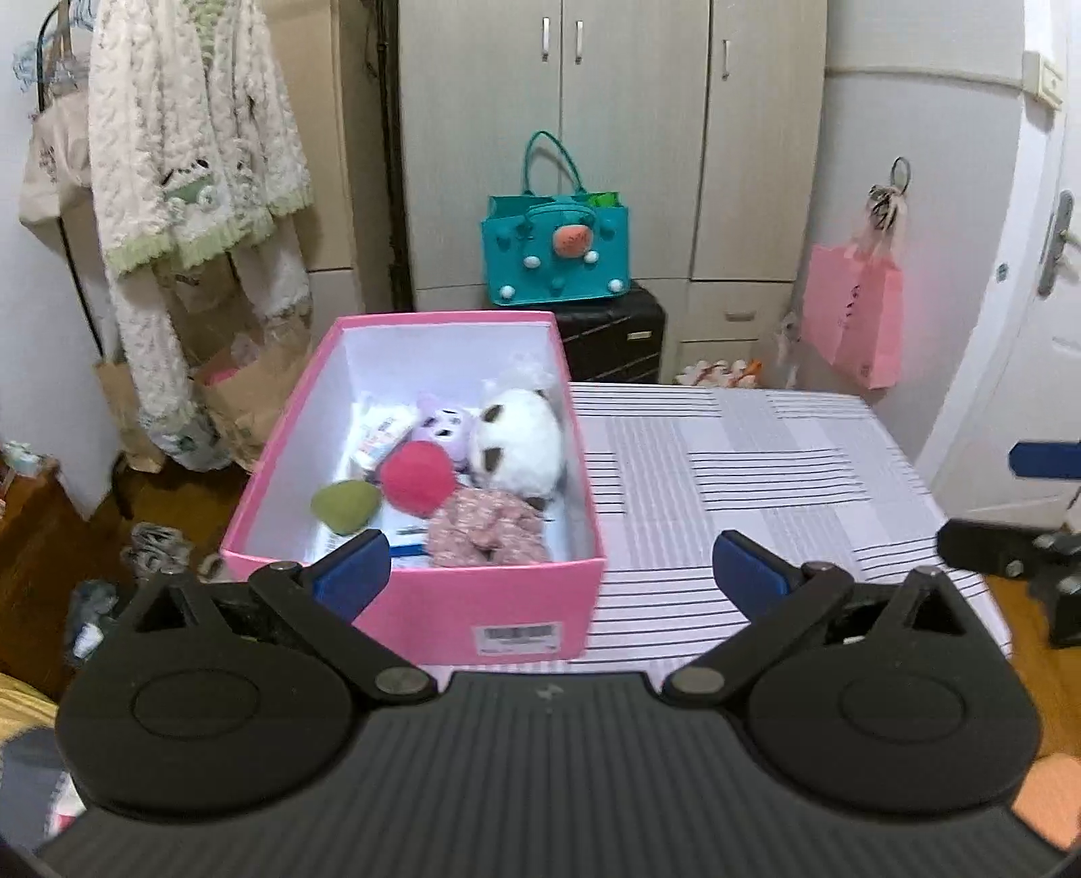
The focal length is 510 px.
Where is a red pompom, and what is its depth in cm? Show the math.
Position in the image: (418, 479)
Endpoints: (391, 504), (444, 451)
Apparent span = √((444 - 391)² + (504 - 451)²) = 75 px
Physical span ≈ 5.8 cm
Depth = focal length · physical span / apparent span = 510 · 5.8 / 75 = 39.4 cm
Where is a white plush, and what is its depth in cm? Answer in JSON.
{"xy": [515, 443], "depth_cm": 35.9}
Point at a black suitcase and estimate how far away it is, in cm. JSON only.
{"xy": [613, 340], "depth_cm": 107.2}
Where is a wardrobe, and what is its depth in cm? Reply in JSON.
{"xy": [688, 108], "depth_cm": 99.1}
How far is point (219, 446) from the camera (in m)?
1.09
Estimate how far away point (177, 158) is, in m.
0.62
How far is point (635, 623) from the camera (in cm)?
32.5
